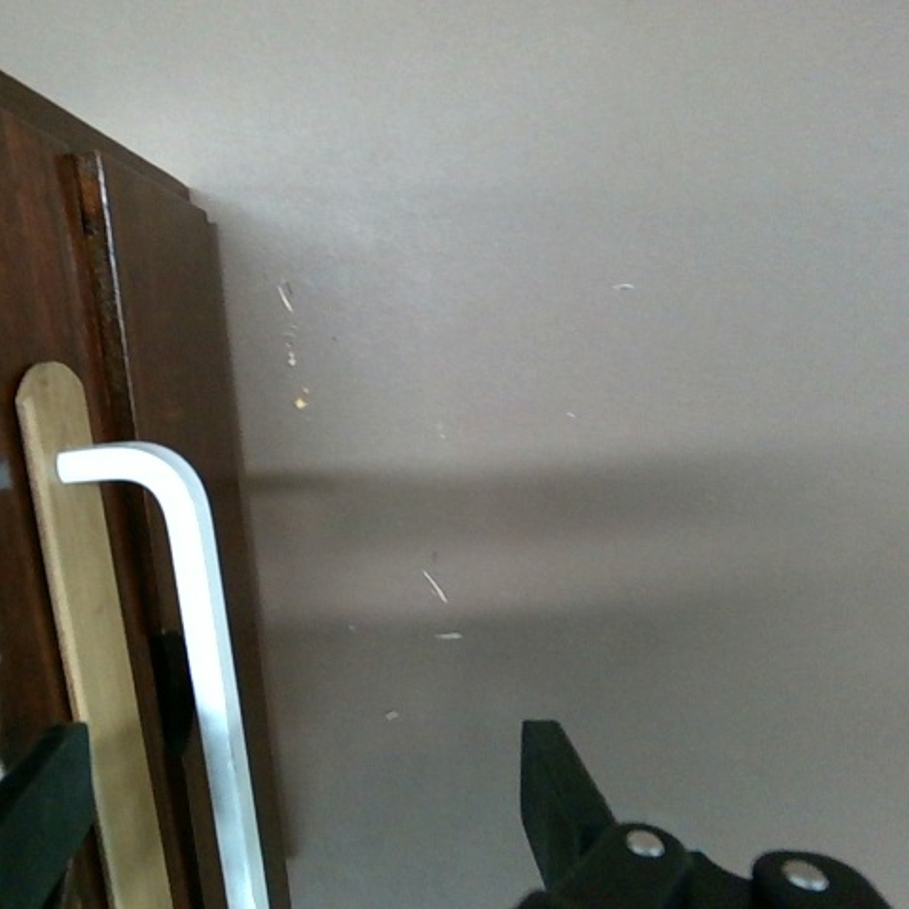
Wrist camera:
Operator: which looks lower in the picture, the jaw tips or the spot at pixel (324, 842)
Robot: the spot at pixel (324, 842)
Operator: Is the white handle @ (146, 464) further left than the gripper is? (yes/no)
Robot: yes
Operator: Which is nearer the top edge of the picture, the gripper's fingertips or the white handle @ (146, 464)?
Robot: the white handle @ (146, 464)
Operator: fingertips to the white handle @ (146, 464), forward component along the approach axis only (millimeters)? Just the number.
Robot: 9
